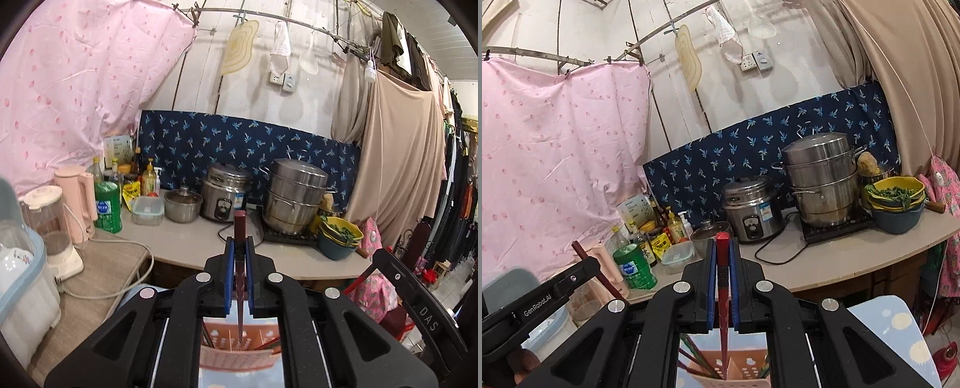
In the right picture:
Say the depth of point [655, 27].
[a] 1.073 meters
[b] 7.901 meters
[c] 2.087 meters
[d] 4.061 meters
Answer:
a
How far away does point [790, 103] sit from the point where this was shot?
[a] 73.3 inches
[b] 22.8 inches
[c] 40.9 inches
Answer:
c
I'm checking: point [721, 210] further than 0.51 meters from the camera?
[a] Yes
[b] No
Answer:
a
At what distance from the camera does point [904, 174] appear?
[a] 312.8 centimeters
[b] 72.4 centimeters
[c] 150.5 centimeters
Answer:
b
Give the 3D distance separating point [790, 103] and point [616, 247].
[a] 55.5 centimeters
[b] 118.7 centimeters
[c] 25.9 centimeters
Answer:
b
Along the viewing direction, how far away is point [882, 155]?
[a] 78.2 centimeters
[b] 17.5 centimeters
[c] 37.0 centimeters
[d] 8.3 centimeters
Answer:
a
